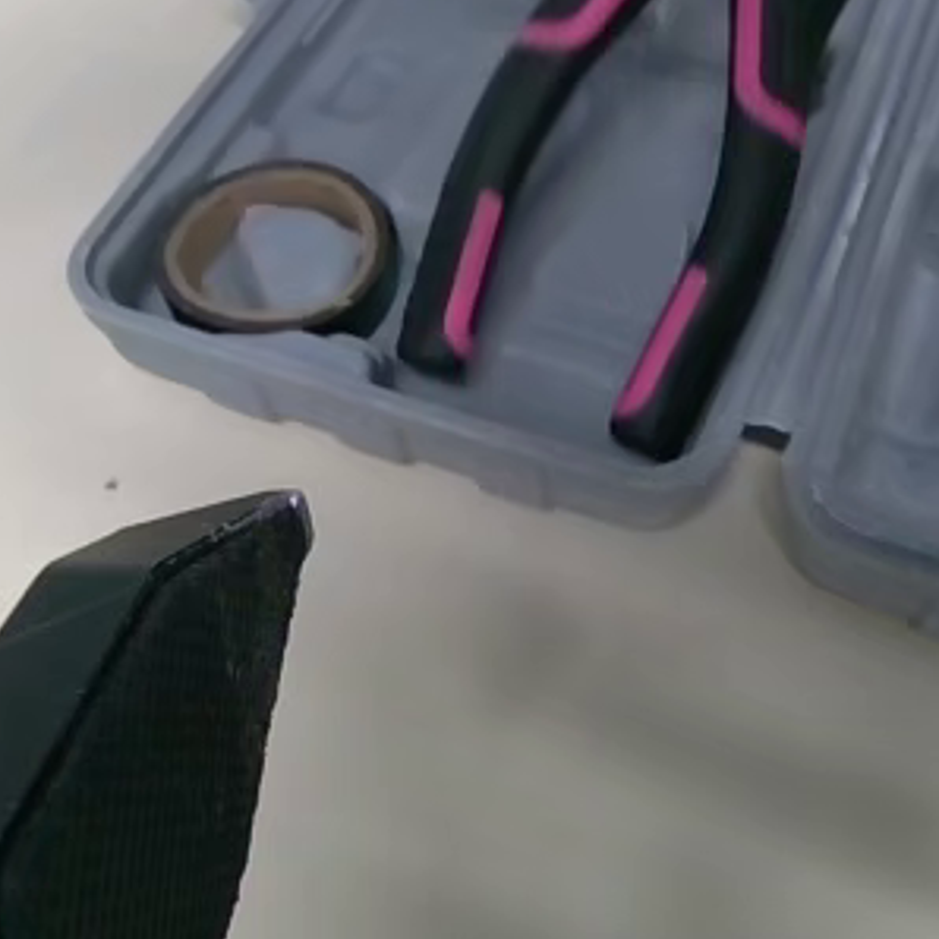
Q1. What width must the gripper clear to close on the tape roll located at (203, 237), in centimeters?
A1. about 4.1 cm

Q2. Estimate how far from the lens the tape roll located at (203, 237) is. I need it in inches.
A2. about 9.0 in

